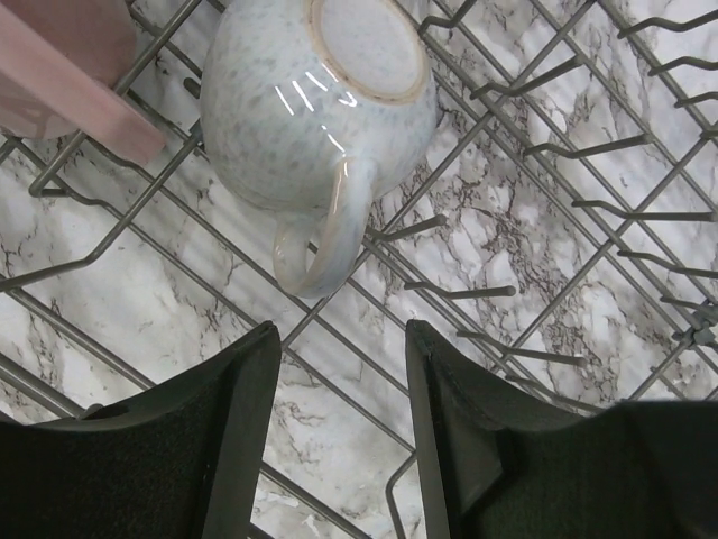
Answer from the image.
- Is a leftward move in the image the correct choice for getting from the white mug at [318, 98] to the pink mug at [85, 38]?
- yes
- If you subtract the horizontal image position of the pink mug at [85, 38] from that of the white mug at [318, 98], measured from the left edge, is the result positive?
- yes
